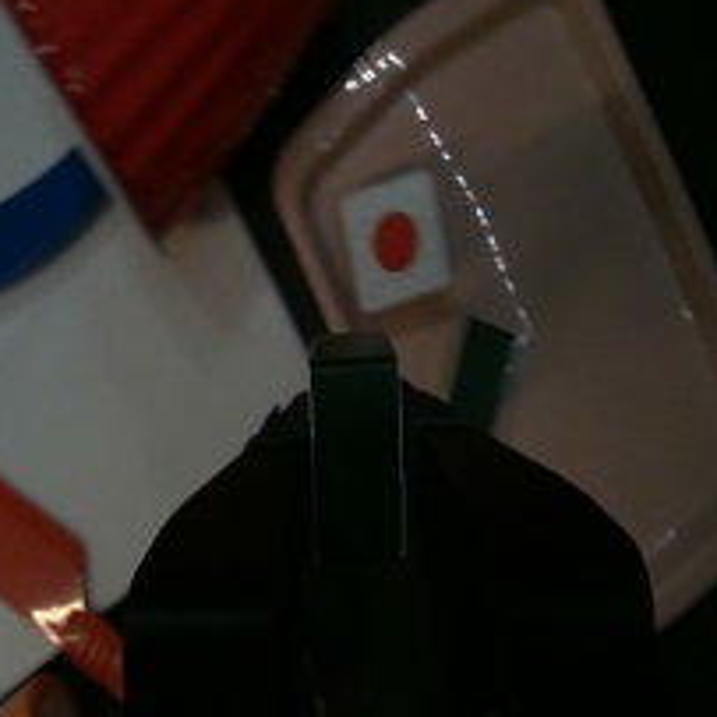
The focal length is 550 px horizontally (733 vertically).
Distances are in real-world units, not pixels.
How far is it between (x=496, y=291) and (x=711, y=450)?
0.359ft

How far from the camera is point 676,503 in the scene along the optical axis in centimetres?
25.4

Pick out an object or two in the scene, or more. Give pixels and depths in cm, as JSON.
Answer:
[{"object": "pink tray", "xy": [598, 294], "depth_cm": 24.7}]

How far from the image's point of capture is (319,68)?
240 millimetres

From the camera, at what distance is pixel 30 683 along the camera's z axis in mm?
245

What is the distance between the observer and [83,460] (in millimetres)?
252

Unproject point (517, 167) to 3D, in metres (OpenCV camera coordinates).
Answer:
(0.069, -0.062, 0.243)

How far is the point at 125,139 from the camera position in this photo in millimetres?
158

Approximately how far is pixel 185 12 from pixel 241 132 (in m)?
0.043

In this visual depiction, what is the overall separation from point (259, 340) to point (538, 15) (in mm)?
160

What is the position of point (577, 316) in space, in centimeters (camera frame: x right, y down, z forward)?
(9.6, -1.4, 24.8)

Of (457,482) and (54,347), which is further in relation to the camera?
(54,347)

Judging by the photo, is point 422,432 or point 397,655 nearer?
point 422,432

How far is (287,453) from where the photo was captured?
106 mm

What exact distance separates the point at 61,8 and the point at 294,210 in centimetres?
10.7

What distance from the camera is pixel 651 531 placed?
0.835 feet

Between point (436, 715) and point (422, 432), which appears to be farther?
point (436, 715)

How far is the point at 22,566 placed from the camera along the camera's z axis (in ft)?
0.837
